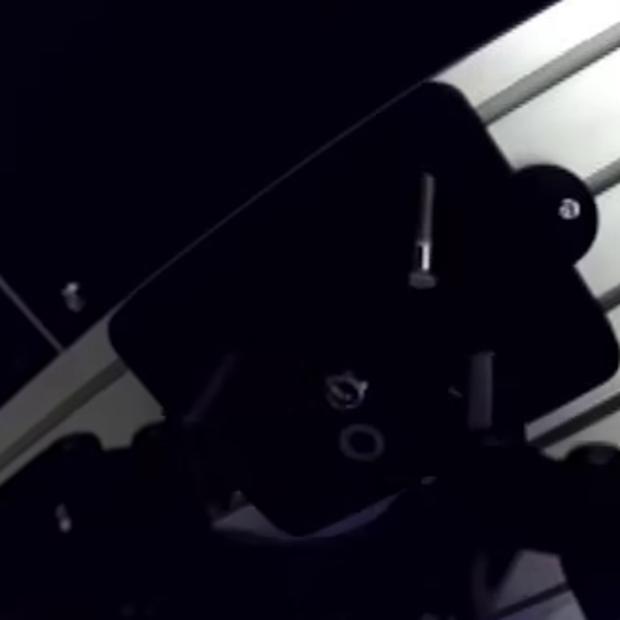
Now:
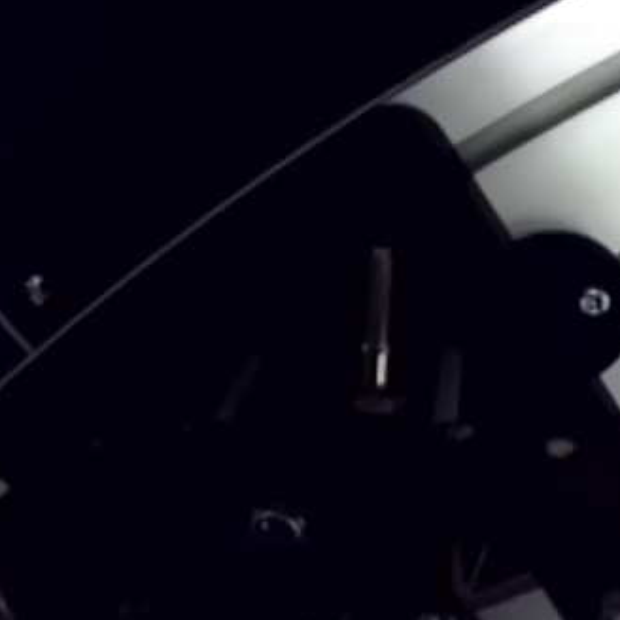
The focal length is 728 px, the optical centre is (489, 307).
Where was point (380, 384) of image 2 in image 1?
[425, 268]
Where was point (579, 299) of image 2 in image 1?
[558, 207]
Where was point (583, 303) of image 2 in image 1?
[561, 210]
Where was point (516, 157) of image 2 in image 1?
[516, 115]
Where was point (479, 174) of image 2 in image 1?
[491, 127]
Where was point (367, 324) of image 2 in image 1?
[418, 228]
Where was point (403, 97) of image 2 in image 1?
[441, 77]
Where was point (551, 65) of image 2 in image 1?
[535, 54]
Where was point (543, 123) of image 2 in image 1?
[532, 93]
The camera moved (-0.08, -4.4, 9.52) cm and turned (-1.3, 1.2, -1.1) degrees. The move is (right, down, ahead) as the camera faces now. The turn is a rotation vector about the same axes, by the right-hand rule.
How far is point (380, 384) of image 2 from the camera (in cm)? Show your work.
Same point in image 1: (425, 268)
Lens distortion: small
Without the rotation = (425, 268) rotated by (1.3, -1.2, 1.1) degrees = (410, 250)
Shift in y = 250 - 384 = -134 px
Pixels from centre = 250 - 307 = -57 px
Depth = (focal length * move down - pixels from centre * move ahead) / shift = (728 * (-4.4) - (-57) * 9.52) / (-134) = (-3203.2 - (-542.64)) / (-134) = -2660.56 / (-134) = 19.9 cm
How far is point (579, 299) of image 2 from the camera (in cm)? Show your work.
Same point in image 1: (558, 207)
Lens distortion: small
Without the rotation = (558, 207) rotated by (1.3, -1.2, 1.1) degrees = (545, 192)
Shift in y = 192 - 299 = -107 px
Pixels from centre = 192 - 307 = -115 px
Depth = (focal length * move down - pixels from centre * move ahead) / shift = (728 * (-4.4) - (-115) * 9.52) / (-107) = (-3203.2 - (-1094.8)) / (-107) = -2108.4 / (-107) = 19.7 cm
